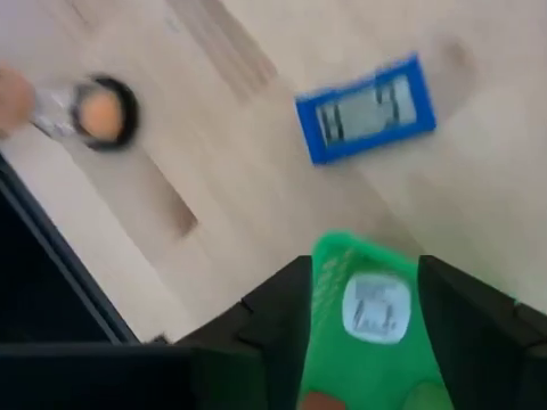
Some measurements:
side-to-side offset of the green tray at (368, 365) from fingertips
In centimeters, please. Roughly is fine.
1 right
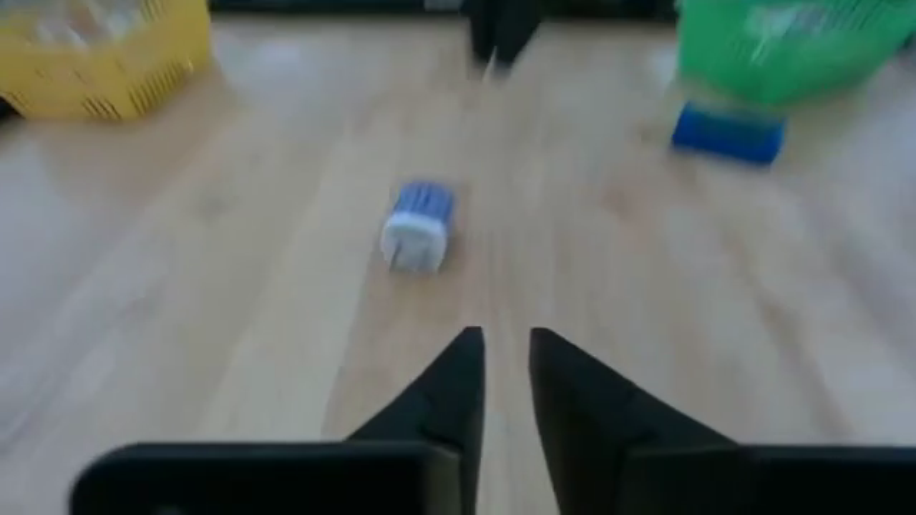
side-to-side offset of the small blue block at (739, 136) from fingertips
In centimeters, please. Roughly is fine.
16 right
